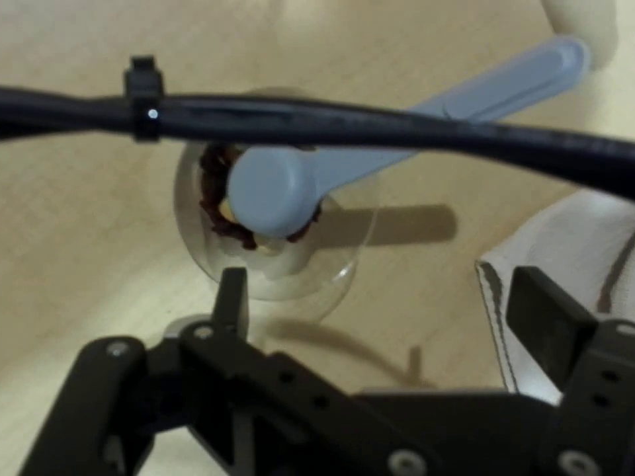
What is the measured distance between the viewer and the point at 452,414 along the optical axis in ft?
0.303

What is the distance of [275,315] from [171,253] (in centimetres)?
7.2

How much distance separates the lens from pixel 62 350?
254 mm

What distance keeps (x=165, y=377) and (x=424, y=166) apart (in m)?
0.234

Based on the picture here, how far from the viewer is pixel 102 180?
0.798 ft

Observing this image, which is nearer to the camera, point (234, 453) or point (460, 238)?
point (234, 453)

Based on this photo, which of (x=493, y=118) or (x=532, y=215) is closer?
(x=493, y=118)

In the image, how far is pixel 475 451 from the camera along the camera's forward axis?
0.275 ft

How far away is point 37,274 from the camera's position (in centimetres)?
24.2

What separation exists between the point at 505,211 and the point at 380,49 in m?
0.138

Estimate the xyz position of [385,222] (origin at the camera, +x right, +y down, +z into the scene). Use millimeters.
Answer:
(42, -10, 304)

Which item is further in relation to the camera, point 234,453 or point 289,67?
point 289,67

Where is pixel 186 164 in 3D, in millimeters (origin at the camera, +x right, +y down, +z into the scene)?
(-70, -39, 256)

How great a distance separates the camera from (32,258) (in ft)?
0.785

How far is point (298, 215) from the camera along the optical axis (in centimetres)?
20.7

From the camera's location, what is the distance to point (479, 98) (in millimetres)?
183

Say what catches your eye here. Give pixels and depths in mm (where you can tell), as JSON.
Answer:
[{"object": "grey measuring spoon", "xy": [271, 191], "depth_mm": 203}, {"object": "glass cup", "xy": [288, 284]}]

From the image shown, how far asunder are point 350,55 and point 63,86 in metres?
0.151
